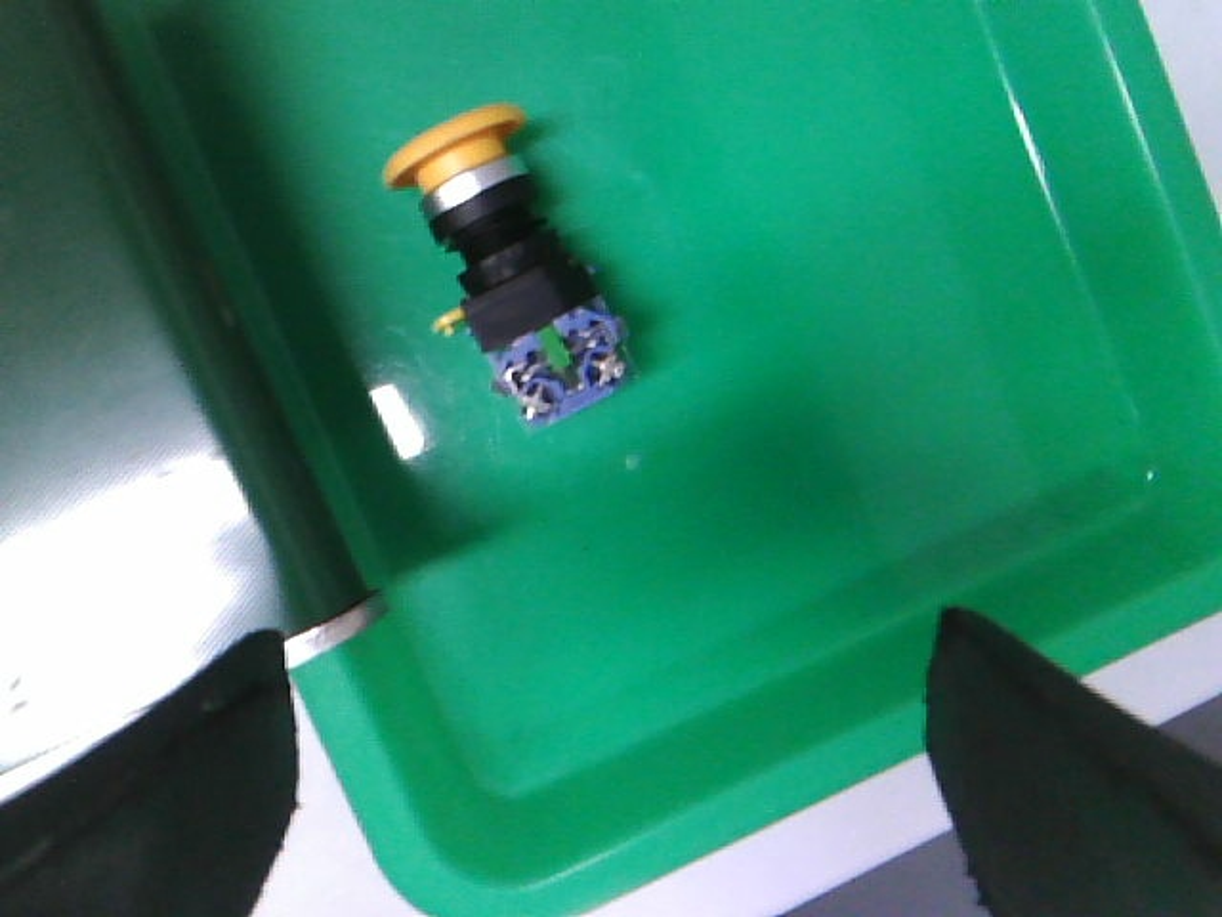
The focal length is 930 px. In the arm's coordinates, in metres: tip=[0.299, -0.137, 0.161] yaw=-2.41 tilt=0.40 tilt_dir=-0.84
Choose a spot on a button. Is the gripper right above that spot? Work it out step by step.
Button: at (506, 268)
Going straight down, the gripper lands at: (619, 571)
Gap right in the picture ≈ -0.026 m
Gap up in the picture ≈ 0.079 m
Picture right, in the arm's axes = (cos(yaw), sin(yaw)) = (cos(-2.41), sin(-2.41)) = (-0.744, -0.668)
Picture up, in the arm's axes = (-sin(yaw), cos(yaw)) = (0.668, -0.744)
Move = gap right · picture right + gap up · picture up = -0.026 · (-0.744, -0.668) + 0.079 · (0.668, -0.744) = (0.072, -0.041) m
Goal = tip + move = (0.299, -0.137) + (0.072, -0.041) = (0.371, -0.178) m
Distance to move = √(0.072² + (-0.041)²) = 0.083 m
Lined up (within 0.02 m)? 0.083 ≥ 0.02, so no
